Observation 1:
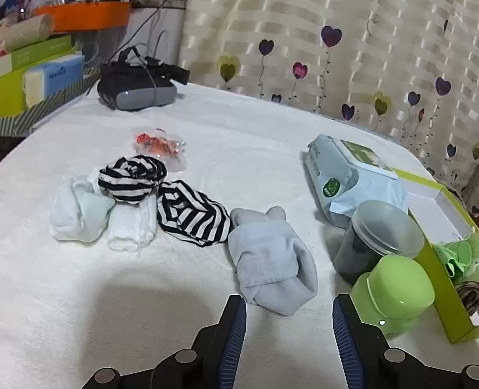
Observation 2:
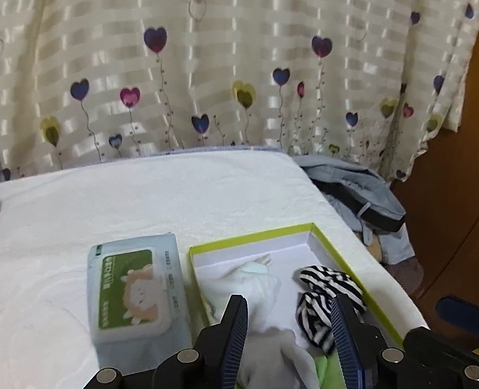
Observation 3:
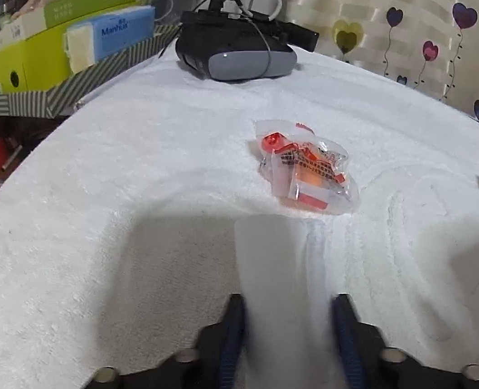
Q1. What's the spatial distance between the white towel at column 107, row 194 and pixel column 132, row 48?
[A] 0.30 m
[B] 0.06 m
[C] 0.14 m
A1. [A]

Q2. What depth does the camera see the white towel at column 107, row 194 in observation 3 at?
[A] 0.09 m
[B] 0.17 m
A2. [B]

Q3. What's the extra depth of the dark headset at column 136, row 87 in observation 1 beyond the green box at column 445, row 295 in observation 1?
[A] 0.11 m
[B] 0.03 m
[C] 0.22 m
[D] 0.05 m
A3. [C]

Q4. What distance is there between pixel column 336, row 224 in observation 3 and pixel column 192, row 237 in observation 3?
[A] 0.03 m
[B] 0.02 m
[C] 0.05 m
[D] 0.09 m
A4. [D]

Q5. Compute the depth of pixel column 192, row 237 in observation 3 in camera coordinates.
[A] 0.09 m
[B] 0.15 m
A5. [B]

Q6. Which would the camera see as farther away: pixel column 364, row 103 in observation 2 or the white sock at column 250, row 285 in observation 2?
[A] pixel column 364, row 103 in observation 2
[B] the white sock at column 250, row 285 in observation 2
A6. [A]

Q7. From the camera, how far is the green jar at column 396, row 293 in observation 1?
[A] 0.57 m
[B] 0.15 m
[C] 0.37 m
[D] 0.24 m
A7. [B]

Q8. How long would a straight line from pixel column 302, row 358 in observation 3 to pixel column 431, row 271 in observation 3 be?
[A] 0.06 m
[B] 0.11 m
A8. [B]

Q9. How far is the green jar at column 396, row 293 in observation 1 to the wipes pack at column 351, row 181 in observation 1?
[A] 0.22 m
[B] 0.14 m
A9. [B]

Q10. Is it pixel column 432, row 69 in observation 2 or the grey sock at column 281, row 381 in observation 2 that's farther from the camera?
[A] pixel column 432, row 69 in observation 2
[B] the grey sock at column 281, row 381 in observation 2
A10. [A]

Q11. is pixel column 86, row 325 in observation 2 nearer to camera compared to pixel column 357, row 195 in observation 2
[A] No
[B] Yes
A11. [B]

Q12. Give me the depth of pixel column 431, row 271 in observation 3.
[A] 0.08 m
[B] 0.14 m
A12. [B]

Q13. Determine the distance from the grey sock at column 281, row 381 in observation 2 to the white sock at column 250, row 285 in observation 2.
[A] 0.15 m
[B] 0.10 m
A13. [B]

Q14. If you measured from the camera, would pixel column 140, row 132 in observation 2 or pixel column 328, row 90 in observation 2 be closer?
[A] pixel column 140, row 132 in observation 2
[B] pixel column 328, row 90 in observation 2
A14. [A]

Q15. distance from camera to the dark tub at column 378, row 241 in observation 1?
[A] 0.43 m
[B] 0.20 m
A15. [B]

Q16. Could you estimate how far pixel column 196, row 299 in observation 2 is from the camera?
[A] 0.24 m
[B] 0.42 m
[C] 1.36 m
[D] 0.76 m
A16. [A]

